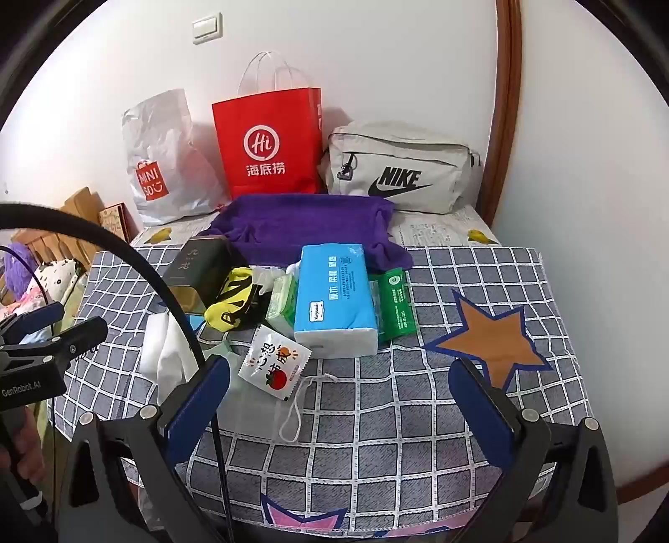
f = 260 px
depth at the blue tissue pack at (335, 292): 29.3 cm
d_depth(the white Miniso bag at (163, 162), the dark tin box at (197, 267)): 9.8 cm
sensor-to-grey Nike bag at (397, 166) distance: 50.9 cm
